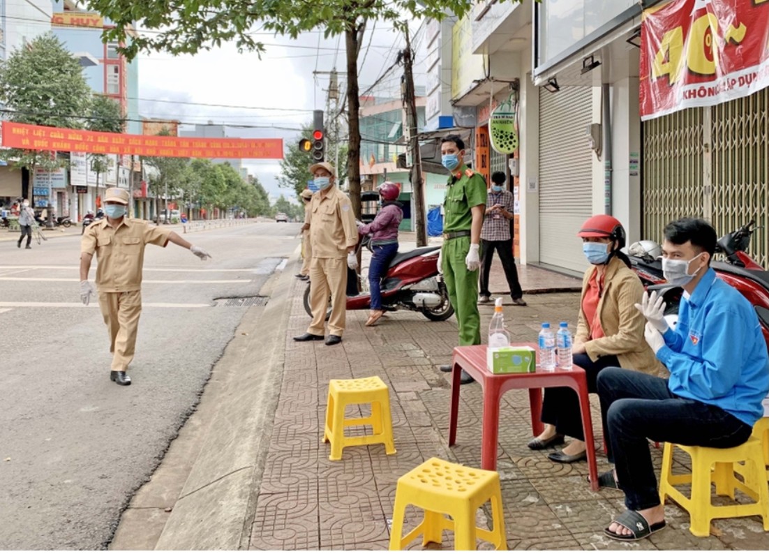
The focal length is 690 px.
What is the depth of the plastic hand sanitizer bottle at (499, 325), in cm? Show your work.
Edges: (499, 297), (499, 348)
Physical span ≈ 26.9 cm
Span in pixels = 348 − 297 = 51 px
Distance from the camera = focal length × physical span ÷ span in pixels = 690 × 26.9 ÷ 51 = 363.9 cm
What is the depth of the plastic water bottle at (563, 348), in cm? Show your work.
Edges: (563, 321), (564, 370)
Physical span ≈ 24.2 cm
Span in pixels = √((564 − 563)² + (370 − 321)²) = 49 px
Distance from the camera = focal length × physical span ÷ span in pixels = 690 × 24.2 ÷ 49 = 340.8 cm
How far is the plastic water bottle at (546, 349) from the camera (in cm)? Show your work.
Edges: (545, 322), (547, 371)
Physical span ≈ 24.5 cm
Span in pixels = √((547 − 545)² + (371 − 322)²) = 49 px
Distance from the camera = focal length × physical span ÷ span in pixels = 690 × 24.5 ÷ 49 = 345.0 cm
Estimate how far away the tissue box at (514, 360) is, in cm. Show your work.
Edges: (487, 361), (535, 359)
Physical span ≈ 23.6 cm
Span in pixels = √((535 − 487)² + (361 − 359)²) = 48 px
Distance from the camera = focal length × physical span ÷ span in pixels = 690 × 23.6 ÷ 48 = 339.3 cm
